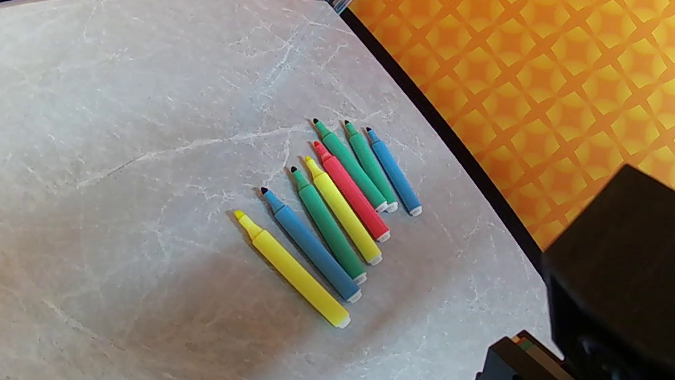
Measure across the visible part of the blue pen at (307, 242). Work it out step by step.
True size ≈ 12.3 cm
Endpoints: (261, 188), (357, 300)
Apparent size = √((357 - 261)² + (300 - 188)²) = 148 px
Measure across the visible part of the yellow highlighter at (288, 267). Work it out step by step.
True size ≈ 12.5 cm
Endpoints: (234, 213), (346, 325)
Apparent size = √((346 - 234)² + (325 - 213)²) = 158 px
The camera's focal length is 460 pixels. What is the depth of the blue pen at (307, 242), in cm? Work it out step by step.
Distance from the camera = focal length × true size / apparent size = 460 × 12.3 / 148 = 38.2 cm
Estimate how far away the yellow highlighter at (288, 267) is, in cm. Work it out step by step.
Distance from the camera = focal length × true size / apparent size = 460 × 12.5 / 158 = 36.4 cm
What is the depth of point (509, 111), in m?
0.689
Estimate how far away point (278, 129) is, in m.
0.433
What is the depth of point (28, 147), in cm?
24.0
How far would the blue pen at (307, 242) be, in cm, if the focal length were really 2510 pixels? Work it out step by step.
Distance from the camera = focal length × true size / apparent size = 2510 × 12.3 / 148 = 208.6 cm
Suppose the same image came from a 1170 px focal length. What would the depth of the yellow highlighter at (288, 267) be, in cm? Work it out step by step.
Distance from the camera = focal length × true size / apparent size = 1170 × 12.5 / 158 = 92.6 cm
